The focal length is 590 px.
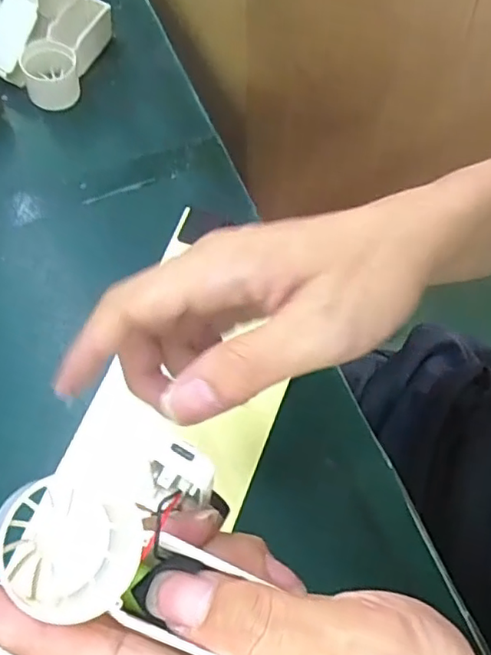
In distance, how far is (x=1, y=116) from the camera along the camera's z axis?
46.0cm

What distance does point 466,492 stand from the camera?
406mm

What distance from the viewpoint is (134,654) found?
16.3 centimetres

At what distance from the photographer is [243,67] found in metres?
0.486

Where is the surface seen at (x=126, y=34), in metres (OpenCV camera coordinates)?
(-0.100, -0.245, 0.501)

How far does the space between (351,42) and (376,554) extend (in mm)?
388

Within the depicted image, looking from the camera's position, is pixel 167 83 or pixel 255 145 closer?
pixel 167 83

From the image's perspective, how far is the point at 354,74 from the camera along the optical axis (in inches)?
20.36

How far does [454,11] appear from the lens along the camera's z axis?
474 millimetres

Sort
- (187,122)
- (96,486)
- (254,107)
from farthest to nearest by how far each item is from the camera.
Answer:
(254,107)
(187,122)
(96,486)

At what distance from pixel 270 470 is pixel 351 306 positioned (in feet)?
0.497

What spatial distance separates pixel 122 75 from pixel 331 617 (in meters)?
0.453

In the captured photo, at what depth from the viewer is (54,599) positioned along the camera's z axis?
182 millimetres

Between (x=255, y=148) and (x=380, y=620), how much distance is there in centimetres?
49.1

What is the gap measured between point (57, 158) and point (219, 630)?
381 millimetres

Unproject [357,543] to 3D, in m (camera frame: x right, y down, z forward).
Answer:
(0.063, 0.121, 0.331)

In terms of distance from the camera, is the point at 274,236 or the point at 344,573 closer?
the point at 274,236

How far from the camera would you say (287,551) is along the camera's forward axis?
316 millimetres

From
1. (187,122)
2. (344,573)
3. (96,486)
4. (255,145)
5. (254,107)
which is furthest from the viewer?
(255,145)

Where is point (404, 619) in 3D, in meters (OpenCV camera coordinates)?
(0.046, 0.084, 0.170)

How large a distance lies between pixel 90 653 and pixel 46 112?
1.356 feet

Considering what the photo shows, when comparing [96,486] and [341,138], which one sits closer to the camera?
[96,486]

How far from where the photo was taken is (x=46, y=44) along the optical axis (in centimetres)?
45.2
